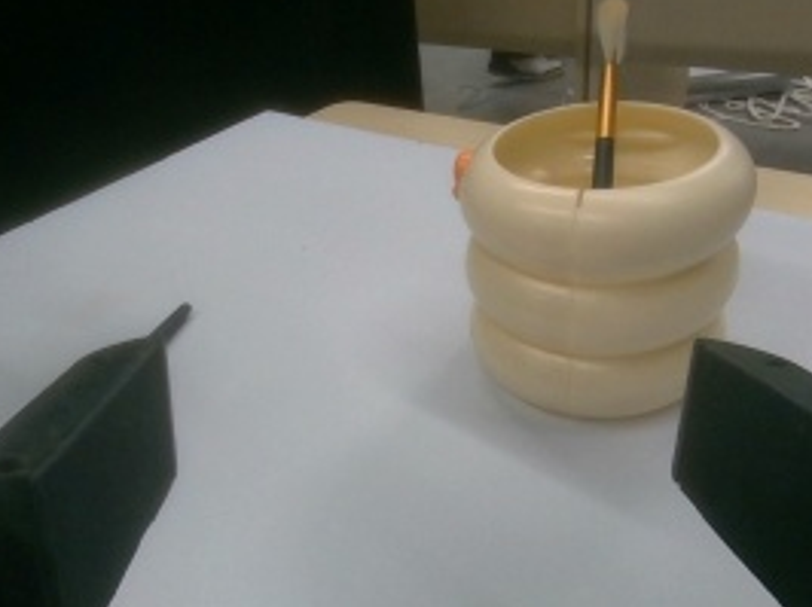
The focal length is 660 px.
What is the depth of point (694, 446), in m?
0.093
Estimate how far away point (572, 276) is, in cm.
22.2
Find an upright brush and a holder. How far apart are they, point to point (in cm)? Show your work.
Upright brush: at (605, 89), depth ~ 26.4 cm
Holder: at (602, 260), depth ~ 21.3 cm
Difference across the image ~ 7.6 cm
Depth difference = 26.4 - 21.3 = 5.1 cm
Straight-line distance = sqrt(difference across the image**2 + depth difference**2) = sqrt(7.6**2 + 5.1**2) = 9.2 cm
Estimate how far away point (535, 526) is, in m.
0.230
